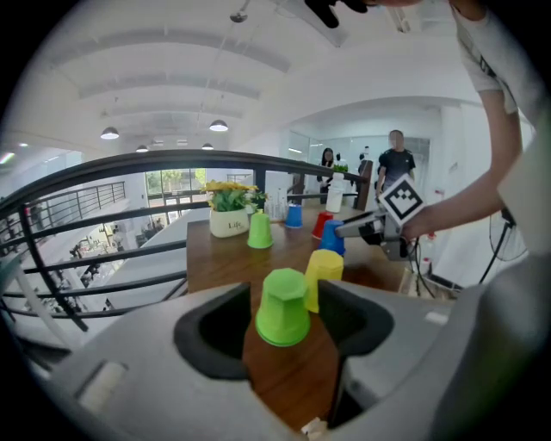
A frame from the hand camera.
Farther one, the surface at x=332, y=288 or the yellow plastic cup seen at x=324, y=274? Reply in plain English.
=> Given the surface at x=332, y=288 and the yellow plastic cup seen at x=324, y=274, the farther one from the lens is the yellow plastic cup seen at x=324, y=274.
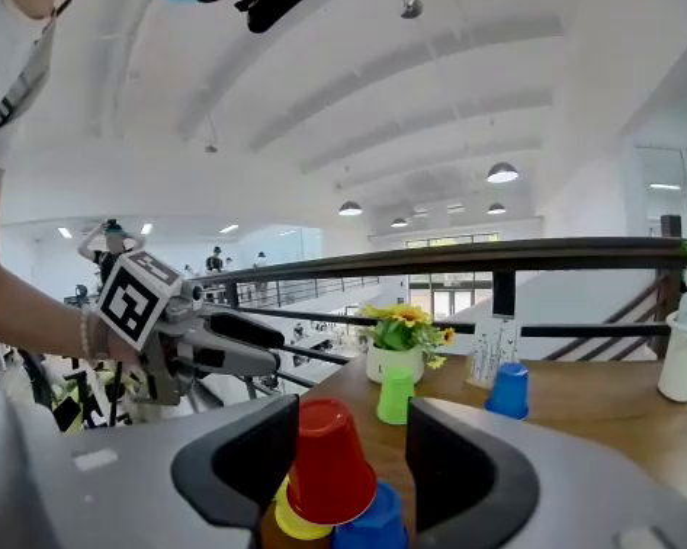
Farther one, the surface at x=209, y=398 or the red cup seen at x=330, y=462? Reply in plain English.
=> Given the surface at x=209, y=398 and the red cup seen at x=330, y=462, the farther one from the lens is the surface at x=209, y=398.
